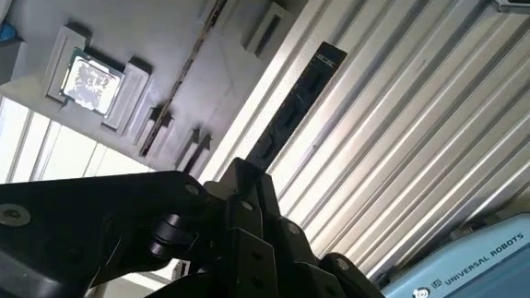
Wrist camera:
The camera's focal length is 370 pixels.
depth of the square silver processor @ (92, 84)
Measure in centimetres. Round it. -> 26 centimetres
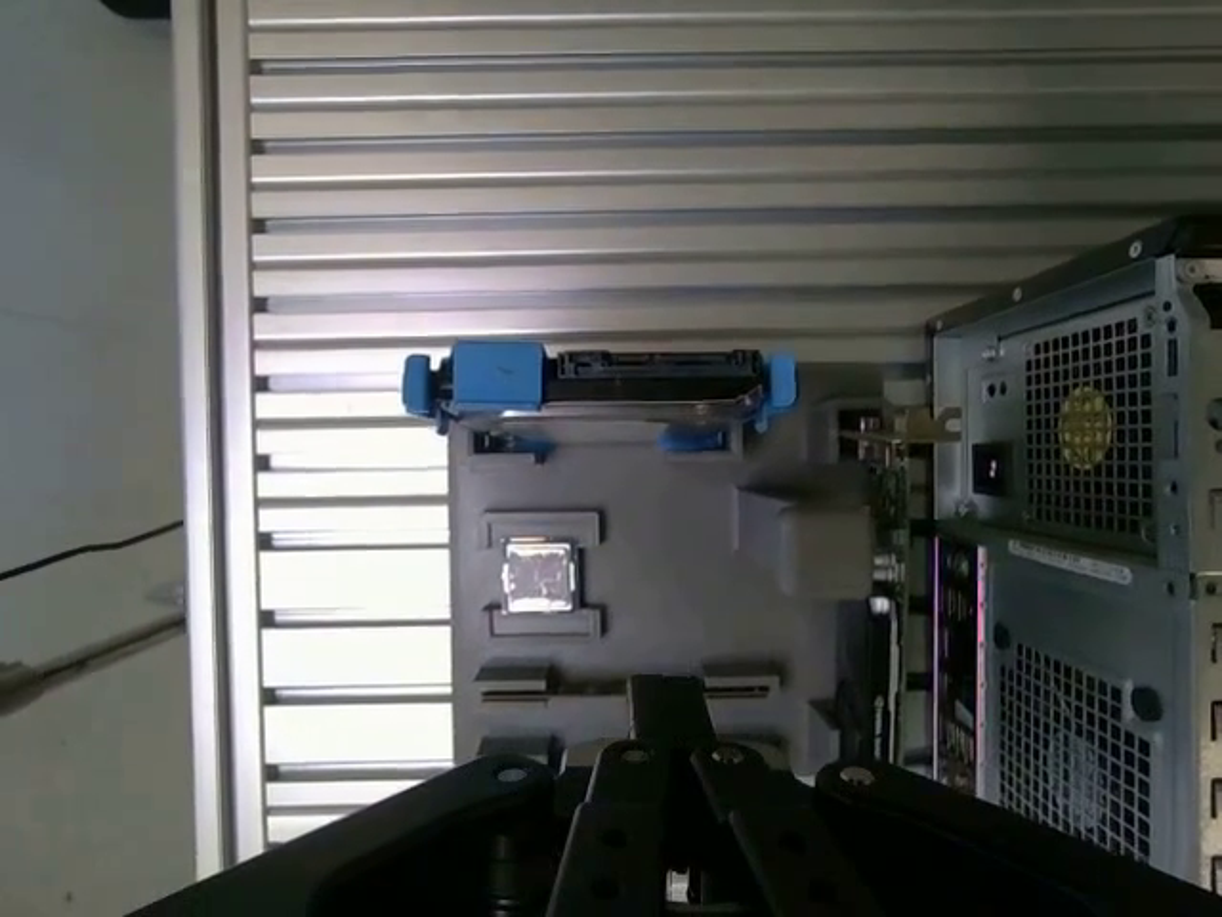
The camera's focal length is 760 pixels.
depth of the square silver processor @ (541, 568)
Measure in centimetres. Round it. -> 36 centimetres
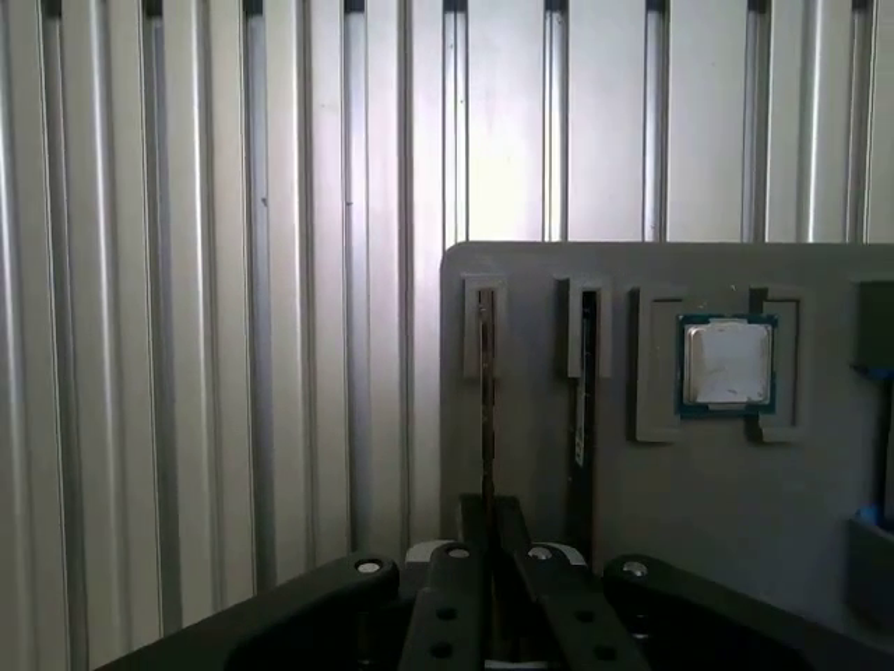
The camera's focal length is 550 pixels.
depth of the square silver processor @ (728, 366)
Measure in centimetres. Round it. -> 20 centimetres
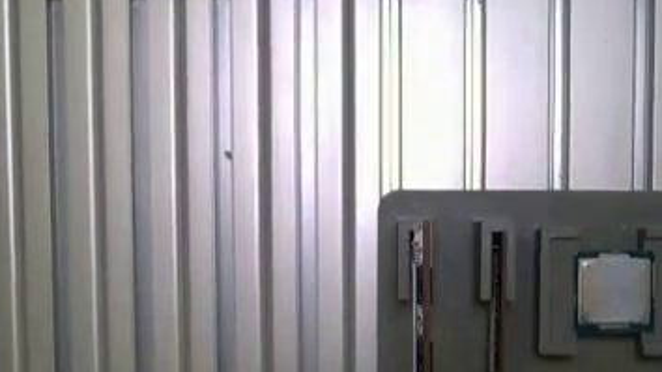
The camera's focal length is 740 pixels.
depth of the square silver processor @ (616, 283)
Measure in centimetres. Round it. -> 33 centimetres
